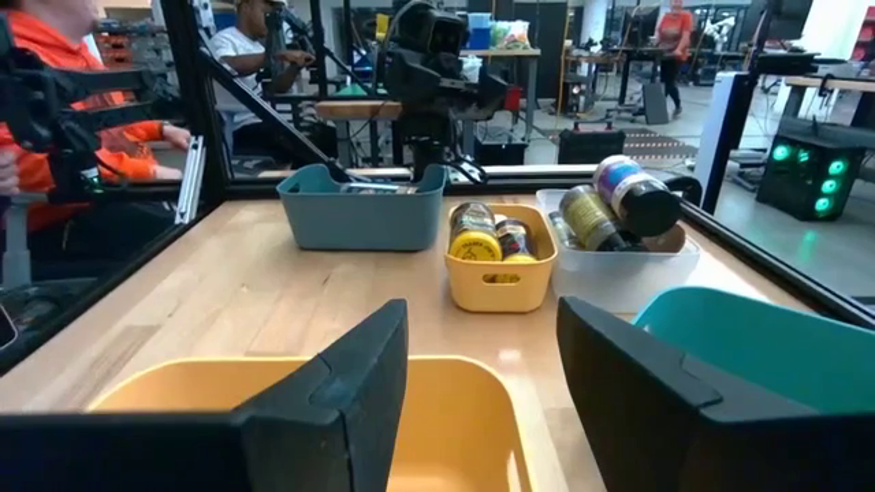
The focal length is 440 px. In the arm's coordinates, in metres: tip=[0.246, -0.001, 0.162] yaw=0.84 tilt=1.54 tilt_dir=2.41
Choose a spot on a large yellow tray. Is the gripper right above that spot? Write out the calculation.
Large yellow tray: pixel (460, 443)
Going straight down, the gripper lands: below the picture
Offset right in the picture ≈ 0.002 m
Offset up in the picture ≈ 0.104 m
Picture right, in the arm's axes = (cos(yaw), sin(yaw)) = (cos(0.84), sin(0.84)) = (0.667, 0.745)
Picture up, in the arm's axes = (-sin(yaw), cos(yaw)) = (-0.745, 0.667)
Move = offset right × picture right + offset up × picture up = 0.002 × (0.667, 0.745) + 0.104 × (-0.745, 0.667) = (-0.076, 0.071) m
New position = tip + move = (0.246, -0.001) + (-0.076, 0.071) = (0.170, 0.070) m
Length of the move = √((-0.076)² + 0.071²) = 0.104 m
Lined up (within 0.02 m)? 0.104 ≥ 0.02, so no
